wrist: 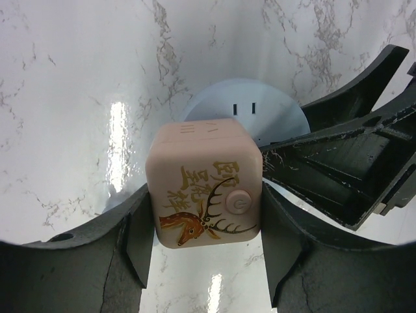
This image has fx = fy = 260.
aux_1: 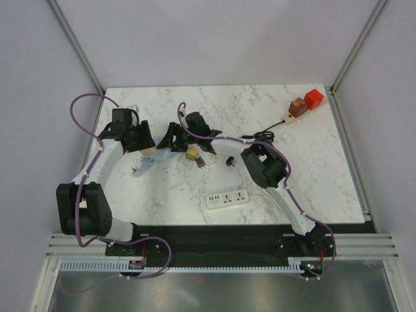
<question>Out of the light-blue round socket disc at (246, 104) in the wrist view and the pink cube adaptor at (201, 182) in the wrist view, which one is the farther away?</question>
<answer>The light-blue round socket disc</answer>
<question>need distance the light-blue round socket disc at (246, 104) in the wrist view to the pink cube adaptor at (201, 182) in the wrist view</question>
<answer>72 mm</answer>
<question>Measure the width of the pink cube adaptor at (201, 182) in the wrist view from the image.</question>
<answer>55 mm</answer>
